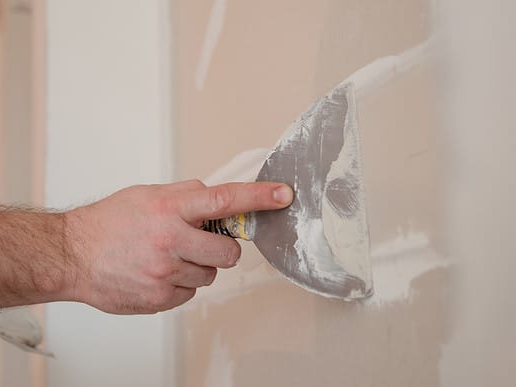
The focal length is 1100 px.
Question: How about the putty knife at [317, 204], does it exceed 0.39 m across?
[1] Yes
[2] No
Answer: 2

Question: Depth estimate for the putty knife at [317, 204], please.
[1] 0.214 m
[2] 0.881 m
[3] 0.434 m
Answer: 2

